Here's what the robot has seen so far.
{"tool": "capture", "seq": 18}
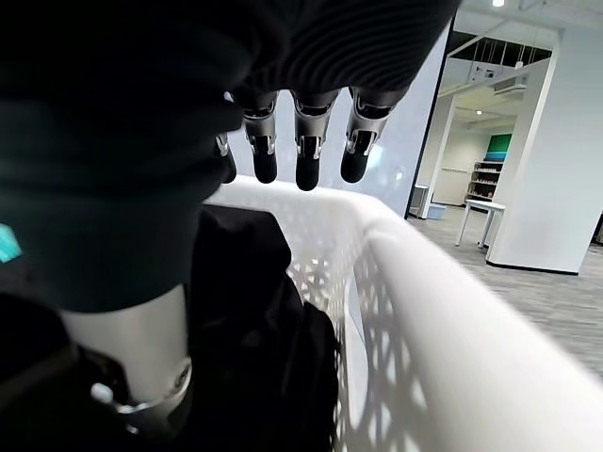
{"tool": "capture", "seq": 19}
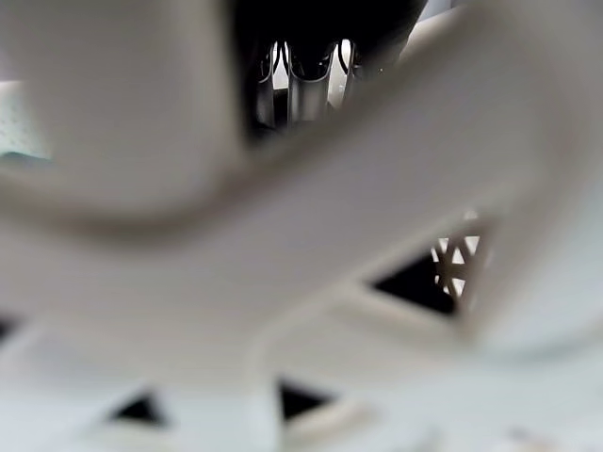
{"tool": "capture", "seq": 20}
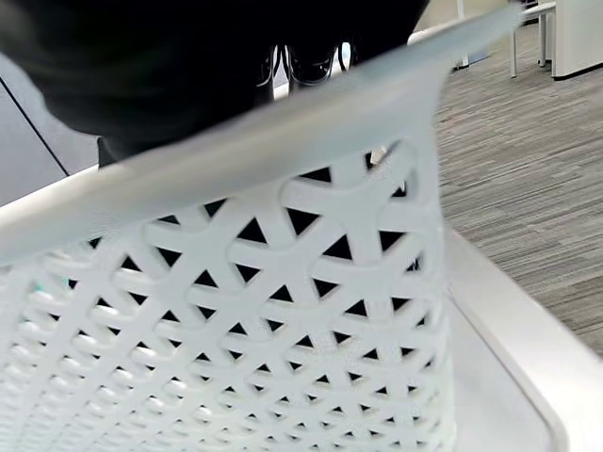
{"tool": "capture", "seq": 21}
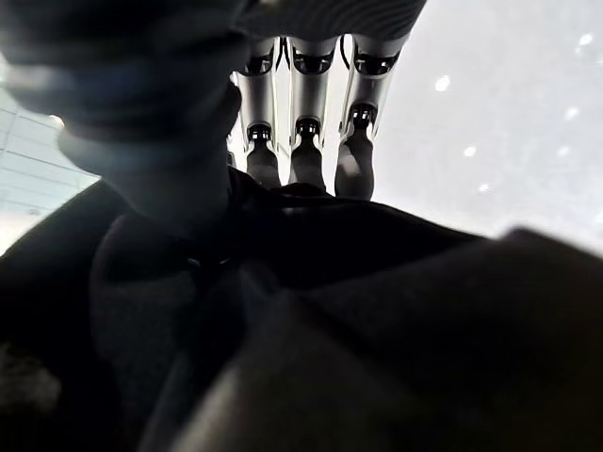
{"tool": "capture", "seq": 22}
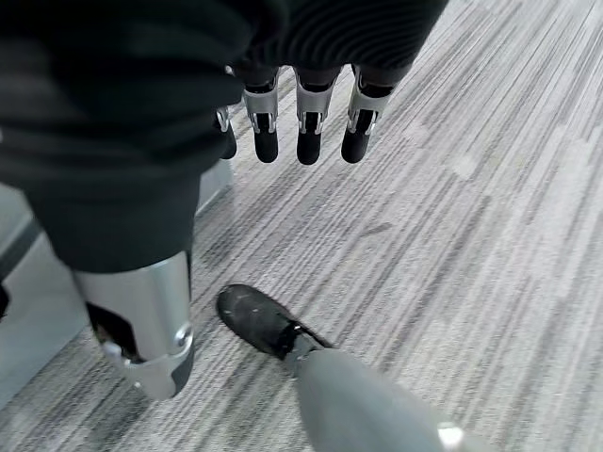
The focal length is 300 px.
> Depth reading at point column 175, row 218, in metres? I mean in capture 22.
Depth: 0.066 m.
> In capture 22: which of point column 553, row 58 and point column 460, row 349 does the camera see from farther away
Point column 553, row 58 is further.
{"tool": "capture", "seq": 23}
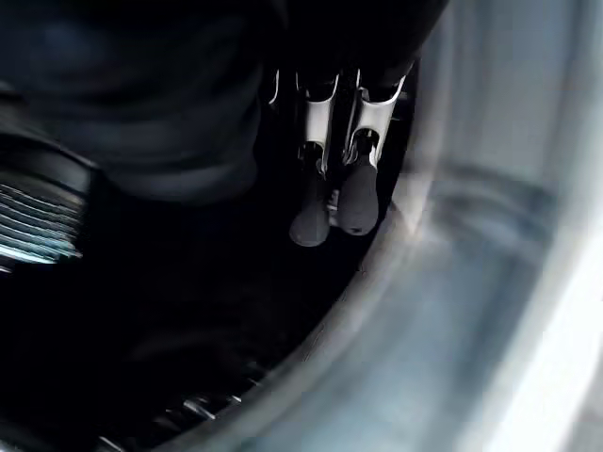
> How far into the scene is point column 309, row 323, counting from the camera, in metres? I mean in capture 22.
About 0.426 m from the camera.
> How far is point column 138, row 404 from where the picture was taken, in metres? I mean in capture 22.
0.363 m, roughly.
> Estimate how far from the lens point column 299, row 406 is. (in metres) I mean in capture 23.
Depth: 0.107 m.
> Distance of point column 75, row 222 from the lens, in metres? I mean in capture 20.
About 0.061 m.
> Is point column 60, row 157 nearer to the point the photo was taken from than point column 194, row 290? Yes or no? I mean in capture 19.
Yes.
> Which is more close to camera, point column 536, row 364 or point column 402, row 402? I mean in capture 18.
The nearer one is point column 536, row 364.
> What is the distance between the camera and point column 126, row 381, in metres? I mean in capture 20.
Point column 126, row 381 sits about 0.089 m away.
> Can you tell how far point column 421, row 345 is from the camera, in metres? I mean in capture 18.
Estimated at 0.103 m.
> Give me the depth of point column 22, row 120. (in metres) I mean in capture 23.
Approximately 0.100 m.
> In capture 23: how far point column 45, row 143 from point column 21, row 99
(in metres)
About 0.015 m apart.
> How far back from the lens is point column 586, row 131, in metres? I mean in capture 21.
0.420 m from the camera.
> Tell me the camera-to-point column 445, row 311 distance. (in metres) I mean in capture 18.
Depth: 0.107 m.
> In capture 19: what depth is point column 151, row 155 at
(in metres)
Roughly 0.045 m from the viewpoint.
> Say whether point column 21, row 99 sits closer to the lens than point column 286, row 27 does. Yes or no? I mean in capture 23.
No.
